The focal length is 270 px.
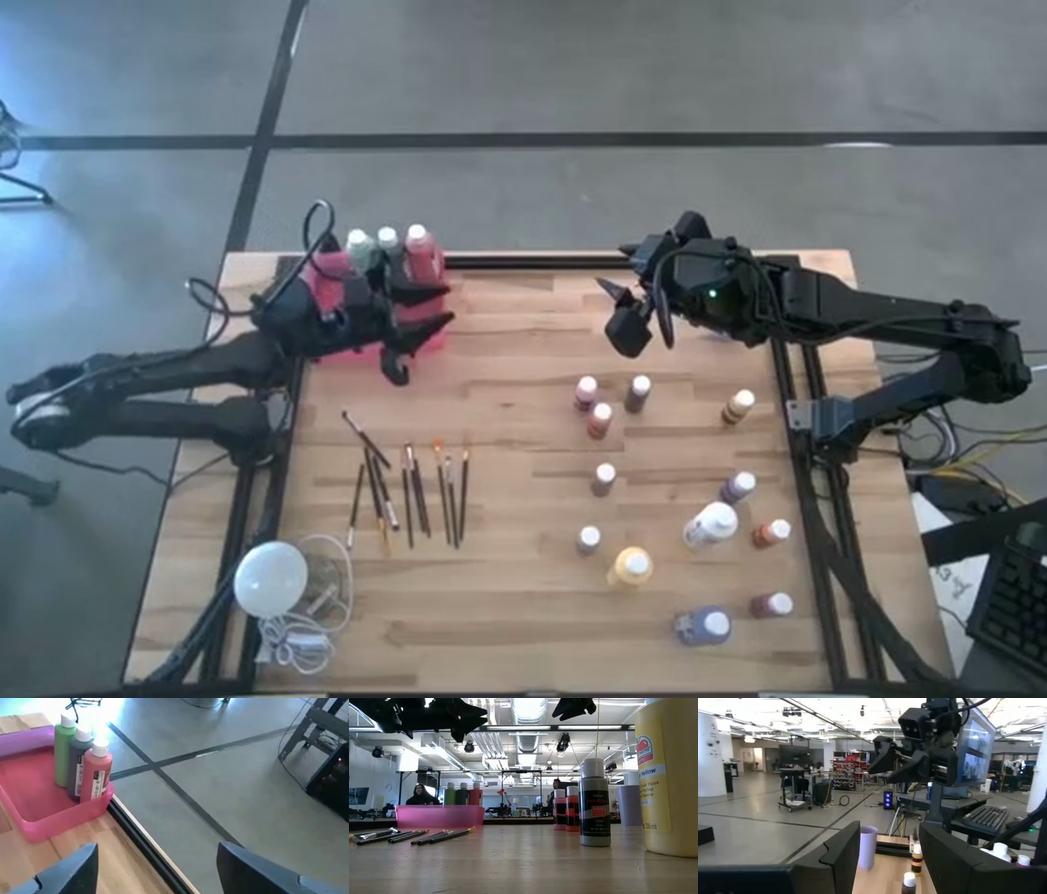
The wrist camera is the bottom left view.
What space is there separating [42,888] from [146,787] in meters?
1.929

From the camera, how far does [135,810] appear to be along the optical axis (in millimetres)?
1783

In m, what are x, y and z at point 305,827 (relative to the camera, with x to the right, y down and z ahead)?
(0.978, 0.241, 2.193)

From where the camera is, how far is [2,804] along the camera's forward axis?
48.7 cm

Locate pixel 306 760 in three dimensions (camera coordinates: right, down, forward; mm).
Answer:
(1348, -363, 3023)

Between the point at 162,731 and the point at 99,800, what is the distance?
2.248 meters

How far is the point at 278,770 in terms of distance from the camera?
2.729 m

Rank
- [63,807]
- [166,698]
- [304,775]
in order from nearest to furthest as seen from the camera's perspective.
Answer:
1. [63,807]
2. [304,775]
3. [166,698]

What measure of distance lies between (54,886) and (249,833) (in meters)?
1.985

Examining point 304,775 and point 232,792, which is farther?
point 304,775

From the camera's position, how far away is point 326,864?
1952 millimetres

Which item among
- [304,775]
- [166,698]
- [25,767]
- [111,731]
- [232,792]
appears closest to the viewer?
[25,767]

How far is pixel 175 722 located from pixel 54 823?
2.580 m

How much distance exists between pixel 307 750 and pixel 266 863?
3.468 metres

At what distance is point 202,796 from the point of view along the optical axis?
2110mm

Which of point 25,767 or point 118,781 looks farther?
point 118,781

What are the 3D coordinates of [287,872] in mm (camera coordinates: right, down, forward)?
(32, 22, 82)

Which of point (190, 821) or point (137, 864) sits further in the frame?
point (190, 821)

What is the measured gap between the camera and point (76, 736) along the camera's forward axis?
47.0 cm

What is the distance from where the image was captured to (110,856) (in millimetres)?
484

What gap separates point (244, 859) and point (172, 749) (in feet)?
7.960

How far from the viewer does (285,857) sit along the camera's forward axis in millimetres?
1880

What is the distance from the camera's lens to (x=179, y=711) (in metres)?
3.107
